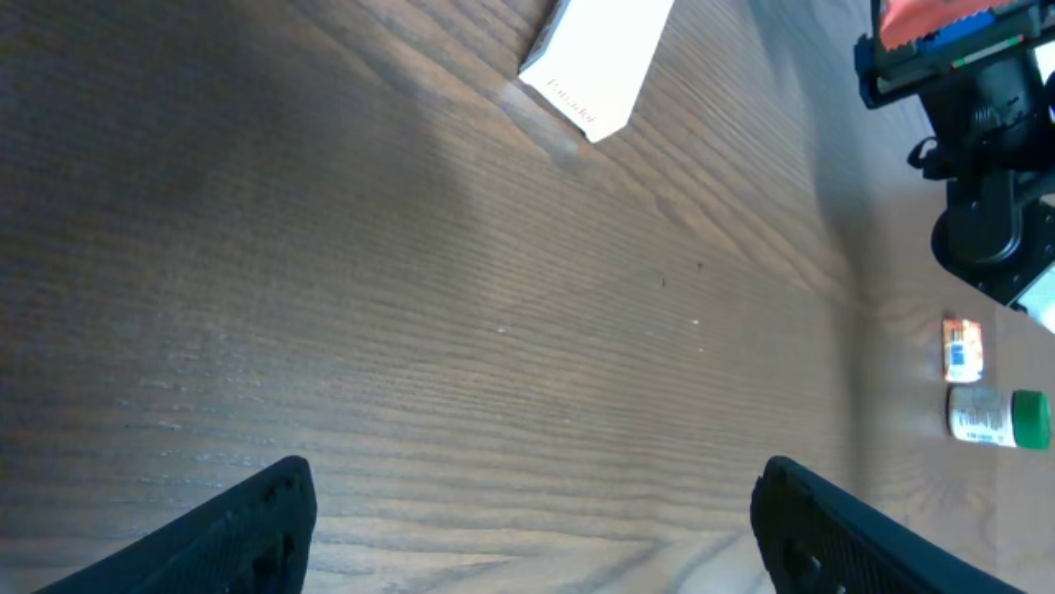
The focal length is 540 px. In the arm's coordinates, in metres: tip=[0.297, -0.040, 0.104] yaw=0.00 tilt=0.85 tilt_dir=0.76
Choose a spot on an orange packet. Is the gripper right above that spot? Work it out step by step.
Orange packet: at (899, 25)
Spot straight below the gripper: (313, 416)
Error right in the picture ≈ 0.266 m
Error up in the picture ≈ 0.201 m
Picture right, in the arm's axes = (cos(yaw), sin(yaw)) = (cos(0.00), sin(0.00)) = (1.000, 0.000)
Picture up, in the arm's axes = (-sin(yaw), cos(yaw)) = (0.000, 1.000)
Move = error right × picture right + error up × picture up = 0.266 × (1.000, 0.000) + 0.201 × (0.000, 1.000) = (0.266, 0.201) m
Goal = tip + move = (0.297, -0.040) + (0.266, 0.201) = (0.563, 0.161) m
Length of the move = √(0.266² + 0.201²) = 0.333 m
Lined up (within 0.02 m)? 0.333 ≥ 0.02, so no
